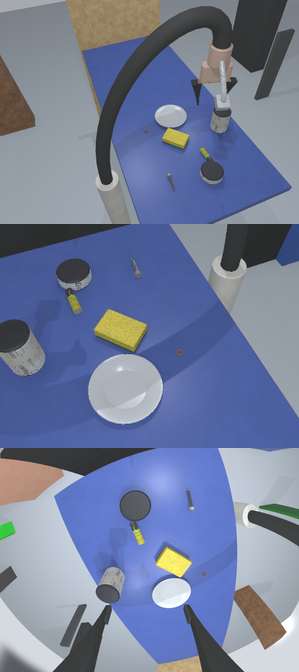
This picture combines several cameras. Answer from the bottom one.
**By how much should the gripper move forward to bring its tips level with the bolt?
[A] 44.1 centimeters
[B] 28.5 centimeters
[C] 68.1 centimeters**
B

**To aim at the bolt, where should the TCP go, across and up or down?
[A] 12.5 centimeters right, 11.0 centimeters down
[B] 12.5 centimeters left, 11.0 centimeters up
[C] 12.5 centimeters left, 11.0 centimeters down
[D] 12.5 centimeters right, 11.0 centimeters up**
D

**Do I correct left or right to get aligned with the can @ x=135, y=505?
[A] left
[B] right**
A

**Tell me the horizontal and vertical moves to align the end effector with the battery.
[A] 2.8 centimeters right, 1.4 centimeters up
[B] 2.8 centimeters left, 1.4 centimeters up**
B

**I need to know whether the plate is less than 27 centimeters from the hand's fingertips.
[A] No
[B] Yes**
A

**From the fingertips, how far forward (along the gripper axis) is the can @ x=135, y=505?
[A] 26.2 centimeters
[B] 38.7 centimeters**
A

